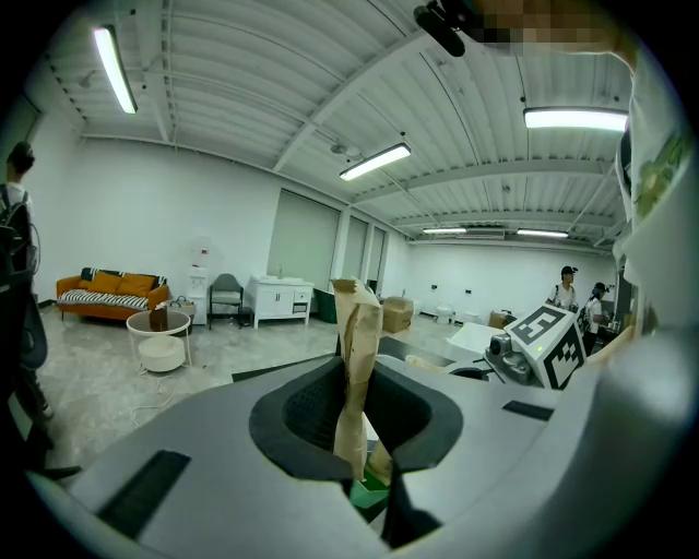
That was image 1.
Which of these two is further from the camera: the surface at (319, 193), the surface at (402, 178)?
the surface at (319, 193)

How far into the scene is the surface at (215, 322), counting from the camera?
around 2.41 m

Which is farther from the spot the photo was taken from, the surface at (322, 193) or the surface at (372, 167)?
the surface at (322, 193)

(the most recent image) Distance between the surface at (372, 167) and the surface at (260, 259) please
around 2.64 m

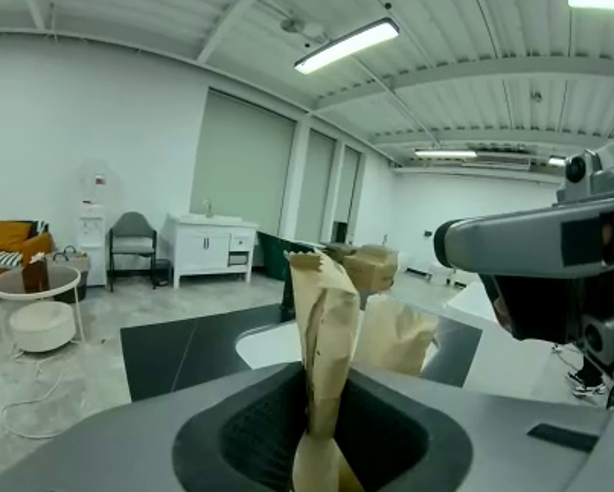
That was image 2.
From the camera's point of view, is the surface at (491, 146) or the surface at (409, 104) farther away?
the surface at (491, 146)

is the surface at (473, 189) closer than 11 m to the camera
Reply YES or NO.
YES

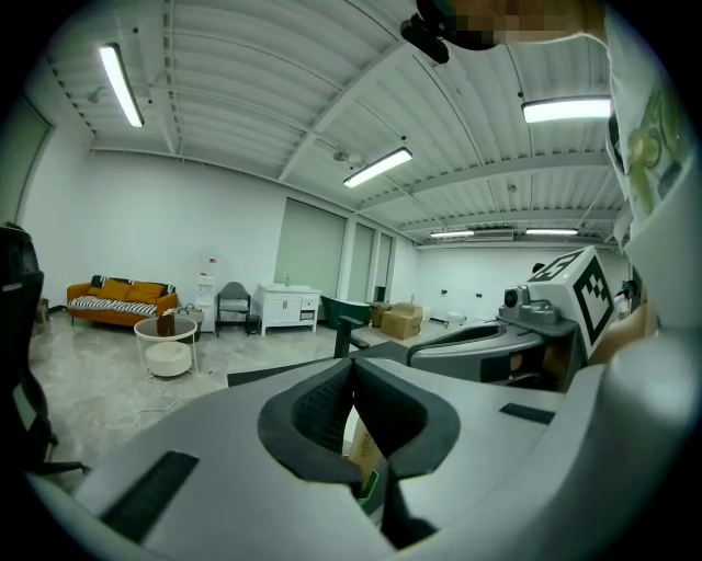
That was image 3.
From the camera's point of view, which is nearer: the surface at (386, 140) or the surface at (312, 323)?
the surface at (386, 140)

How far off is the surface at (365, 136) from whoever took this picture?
around 1.93 m

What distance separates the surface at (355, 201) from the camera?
around 4.12 m

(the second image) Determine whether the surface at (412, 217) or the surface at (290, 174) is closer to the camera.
the surface at (290, 174)

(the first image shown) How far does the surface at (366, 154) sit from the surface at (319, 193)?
around 1.70 m

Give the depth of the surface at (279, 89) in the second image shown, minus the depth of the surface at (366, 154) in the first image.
0.93 m

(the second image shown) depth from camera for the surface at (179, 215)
around 2.95 m

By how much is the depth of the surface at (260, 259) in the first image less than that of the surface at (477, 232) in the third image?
1.21 m

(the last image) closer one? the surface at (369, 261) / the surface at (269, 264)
the surface at (269, 264)

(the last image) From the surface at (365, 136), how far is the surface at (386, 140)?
around 0.31 m

